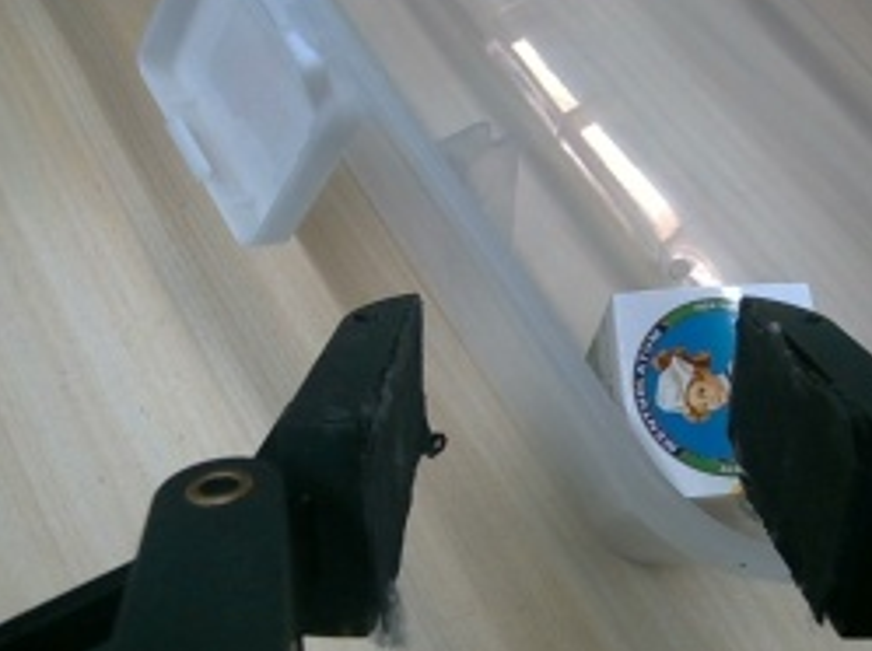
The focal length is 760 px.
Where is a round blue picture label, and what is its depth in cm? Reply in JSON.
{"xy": [688, 348], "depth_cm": 16.0}
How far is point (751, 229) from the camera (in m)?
0.25
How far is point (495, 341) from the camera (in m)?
0.23
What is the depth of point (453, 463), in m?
0.22
